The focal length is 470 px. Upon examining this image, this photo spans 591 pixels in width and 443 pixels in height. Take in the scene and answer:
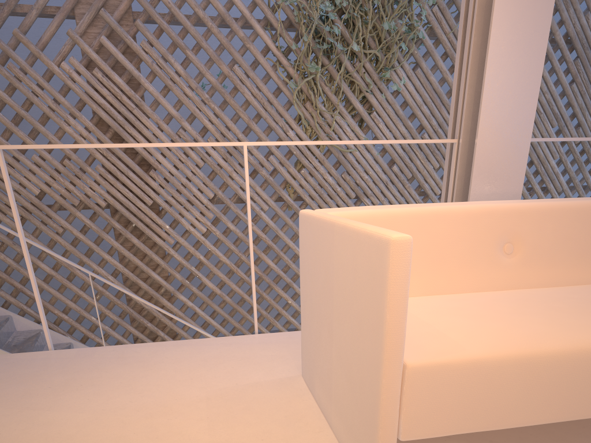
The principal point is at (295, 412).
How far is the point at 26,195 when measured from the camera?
7.33 ft

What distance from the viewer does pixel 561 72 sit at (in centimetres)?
275

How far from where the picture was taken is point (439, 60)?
253cm

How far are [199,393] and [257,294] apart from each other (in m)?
3.37

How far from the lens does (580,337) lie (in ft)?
2.06

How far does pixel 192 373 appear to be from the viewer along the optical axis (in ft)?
3.64

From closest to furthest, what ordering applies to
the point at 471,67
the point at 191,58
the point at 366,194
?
the point at 471,67 → the point at 191,58 → the point at 366,194

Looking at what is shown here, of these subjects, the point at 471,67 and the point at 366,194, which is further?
the point at 366,194

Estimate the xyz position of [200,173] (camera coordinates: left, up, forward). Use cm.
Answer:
(48, 121, 242)

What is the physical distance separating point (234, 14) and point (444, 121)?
6.06ft

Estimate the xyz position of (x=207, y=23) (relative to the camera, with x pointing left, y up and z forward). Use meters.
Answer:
(0.40, 1.78, 2.17)

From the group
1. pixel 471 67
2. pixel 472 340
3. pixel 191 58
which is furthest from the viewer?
pixel 191 58

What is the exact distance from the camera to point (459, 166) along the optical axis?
4.18ft

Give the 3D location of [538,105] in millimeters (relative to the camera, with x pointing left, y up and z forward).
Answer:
(-1431, 1807, 2793)

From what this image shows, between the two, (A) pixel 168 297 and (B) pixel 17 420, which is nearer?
(B) pixel 17 420

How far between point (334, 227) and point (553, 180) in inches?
121

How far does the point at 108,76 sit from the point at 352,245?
2.22m

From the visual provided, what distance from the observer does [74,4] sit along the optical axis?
207 cm

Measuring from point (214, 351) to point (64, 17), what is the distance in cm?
193

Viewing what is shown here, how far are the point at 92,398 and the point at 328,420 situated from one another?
1.65 feet

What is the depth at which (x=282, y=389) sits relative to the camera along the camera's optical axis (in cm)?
101

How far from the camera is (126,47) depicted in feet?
7.12

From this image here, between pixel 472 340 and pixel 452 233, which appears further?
pixel 452 233
